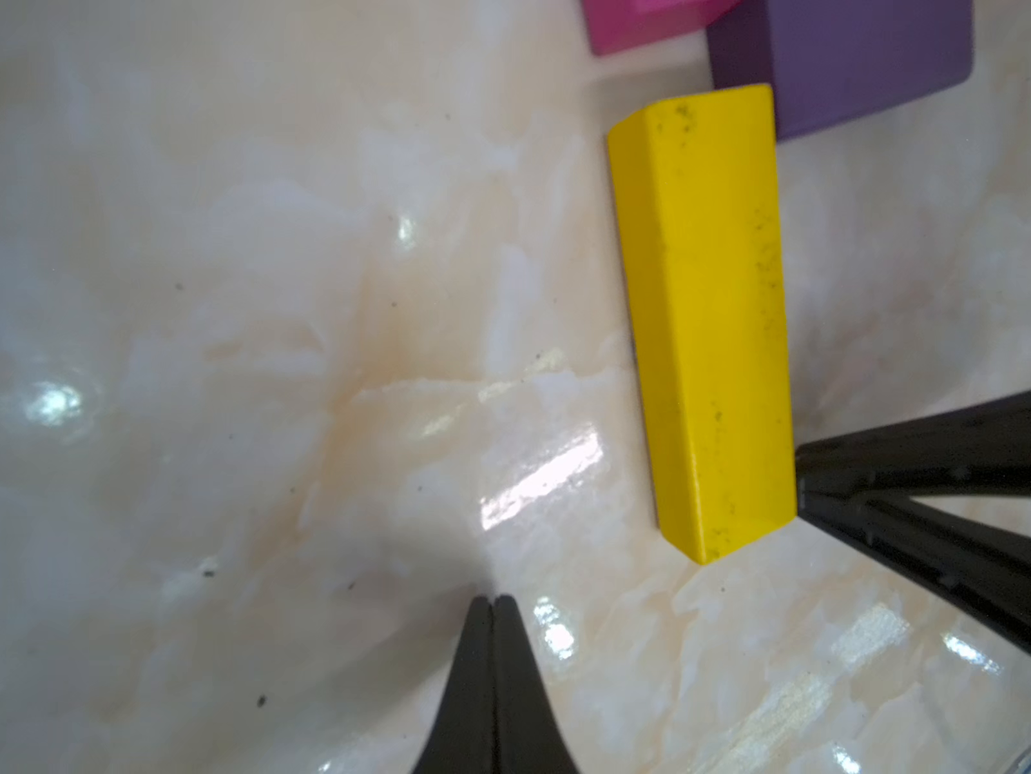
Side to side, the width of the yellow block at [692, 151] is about 0.032 meters.
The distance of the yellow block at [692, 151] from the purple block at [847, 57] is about 0.042 meters.
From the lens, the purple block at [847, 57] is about 0.089 meters away.
